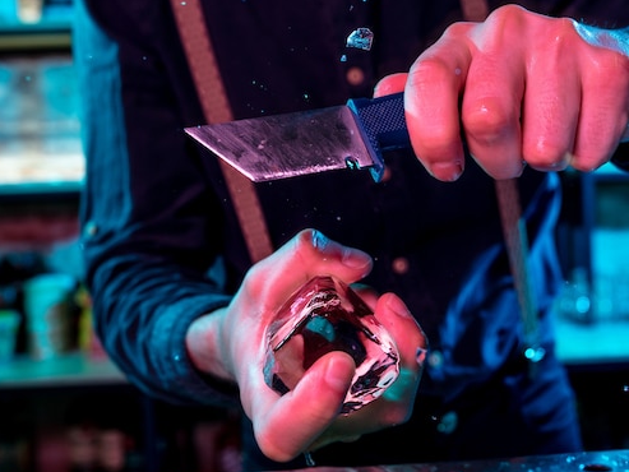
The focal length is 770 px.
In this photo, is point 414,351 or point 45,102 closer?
point 414,351

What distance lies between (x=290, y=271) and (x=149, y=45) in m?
0.28

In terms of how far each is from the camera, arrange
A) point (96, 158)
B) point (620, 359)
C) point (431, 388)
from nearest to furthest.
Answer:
point (431, 388), point (96, 158), point (620, 359)

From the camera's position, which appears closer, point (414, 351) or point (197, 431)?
point (414, 351)

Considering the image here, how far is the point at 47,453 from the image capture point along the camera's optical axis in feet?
5.63

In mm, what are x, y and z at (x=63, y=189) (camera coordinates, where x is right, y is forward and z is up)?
(-528, 1626, 98)

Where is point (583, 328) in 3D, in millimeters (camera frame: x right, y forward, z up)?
(569, 1605, -196)

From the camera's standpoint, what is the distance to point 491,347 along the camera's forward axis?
673 mm

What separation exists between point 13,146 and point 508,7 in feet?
5.12

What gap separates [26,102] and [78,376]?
635mm

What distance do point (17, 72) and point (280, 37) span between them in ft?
5.08

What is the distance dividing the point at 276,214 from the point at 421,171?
0.10 m

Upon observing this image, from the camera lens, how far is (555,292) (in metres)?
0.79

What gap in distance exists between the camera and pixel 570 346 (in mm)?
1427

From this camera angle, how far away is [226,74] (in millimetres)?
367

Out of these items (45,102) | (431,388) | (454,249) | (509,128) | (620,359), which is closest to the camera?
(509,128)

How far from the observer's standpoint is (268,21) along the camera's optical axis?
1.13ft

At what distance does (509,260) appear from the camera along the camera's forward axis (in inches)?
24.7

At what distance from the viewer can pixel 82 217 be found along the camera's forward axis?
785mm

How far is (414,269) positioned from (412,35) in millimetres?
170

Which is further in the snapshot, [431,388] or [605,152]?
[431,388]

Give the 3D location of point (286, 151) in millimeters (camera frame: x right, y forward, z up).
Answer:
(-11, 308, 34)

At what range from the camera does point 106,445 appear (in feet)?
5.07
